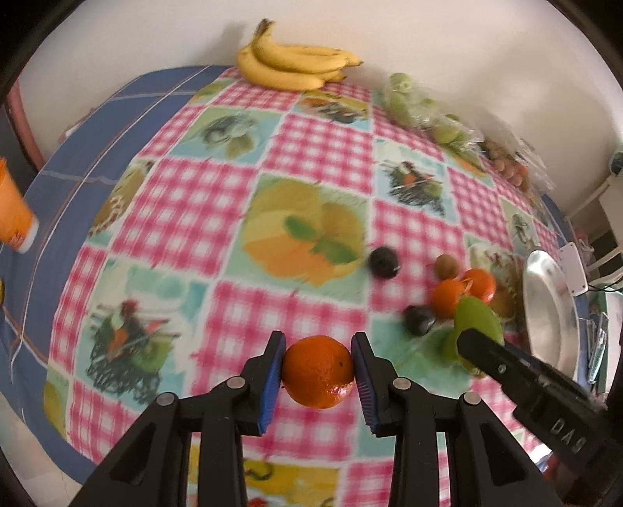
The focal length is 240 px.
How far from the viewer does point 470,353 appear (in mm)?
114

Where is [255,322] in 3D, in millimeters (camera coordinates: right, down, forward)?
(-44, 36, 171)

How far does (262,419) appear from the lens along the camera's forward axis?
0.223ft

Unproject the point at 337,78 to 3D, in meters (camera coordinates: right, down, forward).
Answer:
(0.042, -0.370, 0.341)

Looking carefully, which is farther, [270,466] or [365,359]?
[270,466]

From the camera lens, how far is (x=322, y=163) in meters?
0.247

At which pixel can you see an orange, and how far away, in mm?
(317, 371), 100 mm

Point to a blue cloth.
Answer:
(89, 137)

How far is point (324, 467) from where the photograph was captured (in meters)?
0.134

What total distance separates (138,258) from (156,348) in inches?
3.22

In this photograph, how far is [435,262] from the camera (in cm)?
22.6

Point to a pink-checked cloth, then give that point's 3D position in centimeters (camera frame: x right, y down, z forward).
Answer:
(312, 156), at (-0.4, -13.4, 25.0)

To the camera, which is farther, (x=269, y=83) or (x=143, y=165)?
(x=269, y=83)

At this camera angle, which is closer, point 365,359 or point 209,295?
point 365,359

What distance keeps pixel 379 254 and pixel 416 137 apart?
26.3 centimetres

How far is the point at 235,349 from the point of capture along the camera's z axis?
0.525 ft

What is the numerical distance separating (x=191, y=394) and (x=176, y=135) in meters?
0.294

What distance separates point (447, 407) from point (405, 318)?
0.119 m

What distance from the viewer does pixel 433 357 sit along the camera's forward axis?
0.186 meters

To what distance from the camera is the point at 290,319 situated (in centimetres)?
17.7
